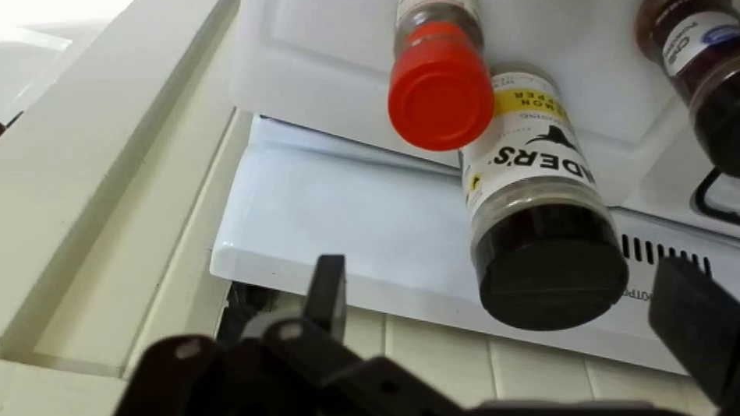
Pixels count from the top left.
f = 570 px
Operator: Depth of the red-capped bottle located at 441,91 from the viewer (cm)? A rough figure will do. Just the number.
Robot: 23
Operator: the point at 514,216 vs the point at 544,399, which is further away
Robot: point at 544,399
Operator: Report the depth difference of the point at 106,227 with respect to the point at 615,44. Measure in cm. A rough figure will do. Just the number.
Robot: 12
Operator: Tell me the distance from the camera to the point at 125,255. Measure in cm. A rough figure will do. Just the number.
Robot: 43
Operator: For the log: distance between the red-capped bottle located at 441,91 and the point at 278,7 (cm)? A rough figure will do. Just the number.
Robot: 14
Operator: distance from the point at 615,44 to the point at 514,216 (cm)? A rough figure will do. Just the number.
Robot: 15
